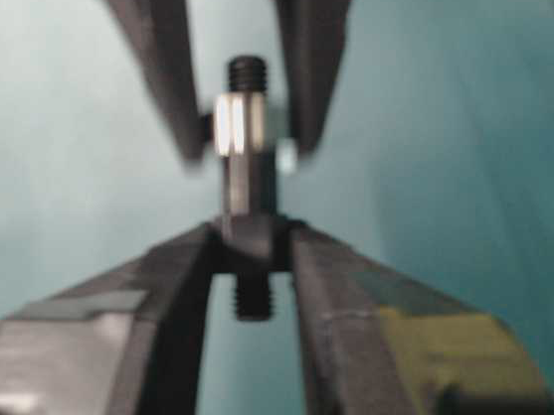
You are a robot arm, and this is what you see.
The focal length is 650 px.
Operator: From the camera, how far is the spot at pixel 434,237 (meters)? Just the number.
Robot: 0.243
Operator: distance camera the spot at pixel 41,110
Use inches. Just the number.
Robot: 11.4
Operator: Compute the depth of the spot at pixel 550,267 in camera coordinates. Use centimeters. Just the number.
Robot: 23.3
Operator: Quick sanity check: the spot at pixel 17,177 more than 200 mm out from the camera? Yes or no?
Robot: yes
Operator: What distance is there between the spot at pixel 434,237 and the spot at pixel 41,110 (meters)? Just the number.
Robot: 0.180
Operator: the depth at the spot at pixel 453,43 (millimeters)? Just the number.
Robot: 284
